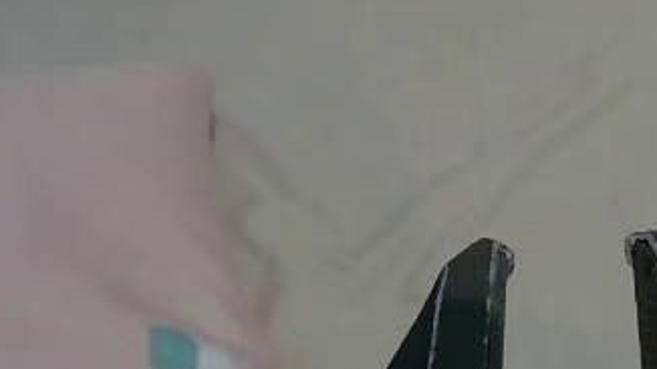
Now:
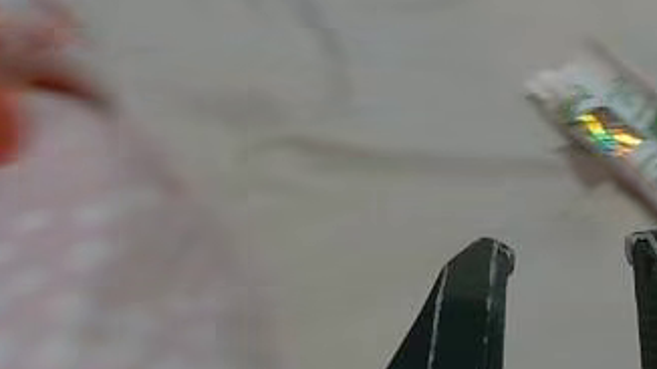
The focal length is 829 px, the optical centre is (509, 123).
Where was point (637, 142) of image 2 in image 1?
out of view
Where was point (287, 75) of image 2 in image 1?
out of view
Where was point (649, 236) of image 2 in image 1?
on the gripper
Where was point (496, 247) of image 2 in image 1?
on the gripper
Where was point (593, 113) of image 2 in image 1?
out of view
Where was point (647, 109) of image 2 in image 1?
out of view
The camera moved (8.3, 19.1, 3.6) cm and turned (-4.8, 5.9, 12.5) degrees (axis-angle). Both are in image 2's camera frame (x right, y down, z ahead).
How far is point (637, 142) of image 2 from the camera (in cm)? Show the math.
Match in image 1: out of view, so can't triangulate
Depth by eye ≈ 30.4 cm
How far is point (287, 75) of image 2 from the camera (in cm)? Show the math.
Match in image 1: out of view, so can't triangulate
Depth by eye ≈ 36.8 cm
